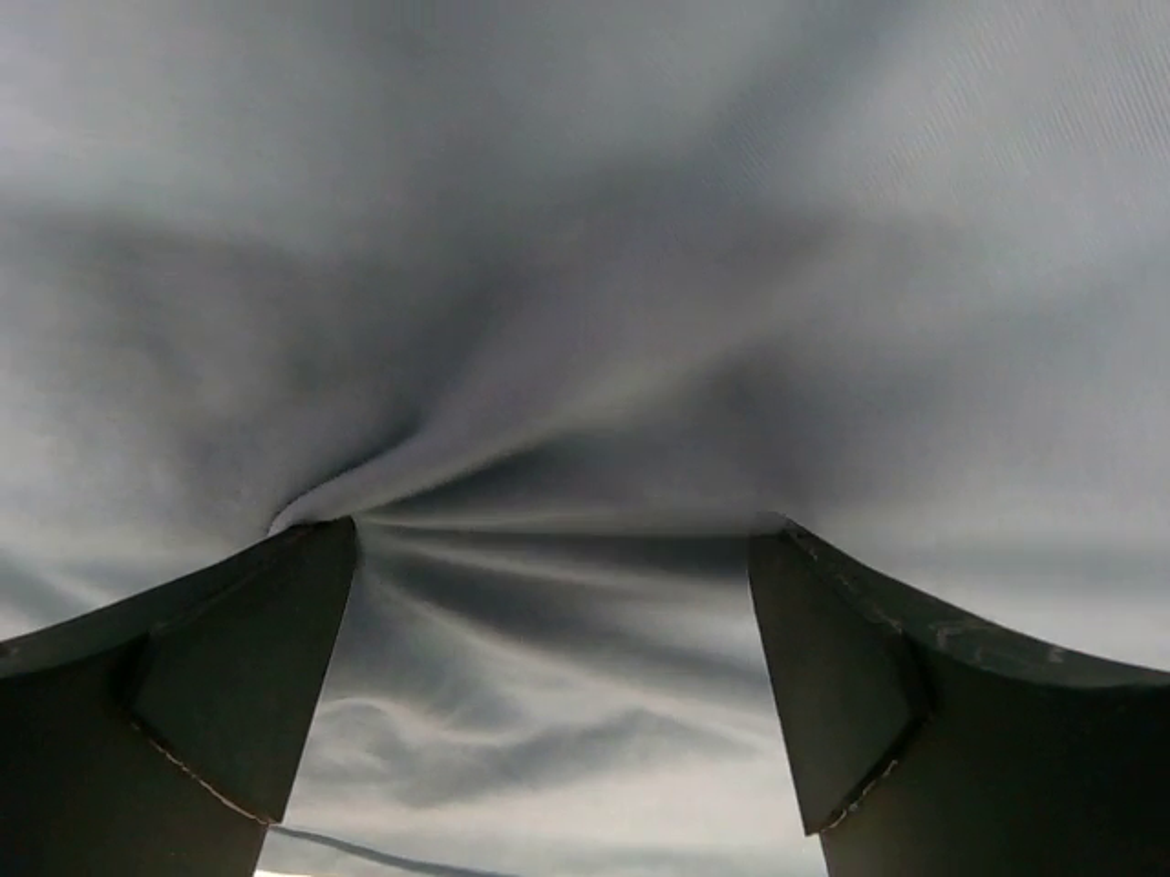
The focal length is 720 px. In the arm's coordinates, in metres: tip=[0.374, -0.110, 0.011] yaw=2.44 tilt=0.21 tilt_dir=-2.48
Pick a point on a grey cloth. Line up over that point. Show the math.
Grey cloth: pixel (562, 293)
Going straight down, the gripper lands at: (545, 526)
Offset right in the image ≈ 0.004 m
Offset up in the image ≈ 0.054 m
Image right, in the arm's axes = (cos(yaw), sin(yaw)) = (cos(2.44), sin(2.44)) = (-0.764, 0.645)
Image up, in the arm's axes = (-sin(yaw), cos(yaw)) = (-0.645, -0.764)
Move = offset right * image right + offset up * image up = 0.004 * (-0.764, 0.645) + 0.054 * (-0.645, -0.764) = (-0.038, -0.039) m
New position = tip + move = (0.374, -0.110) + (-0.038, -0.039) = (0.336, -0.149) m
Distance to move = sqrt((-0.038)^2 + (-0.039)^2) = 0.054 m
Lined up to begin with (within 0.02 m)? 0.054 >= 0.02, so no
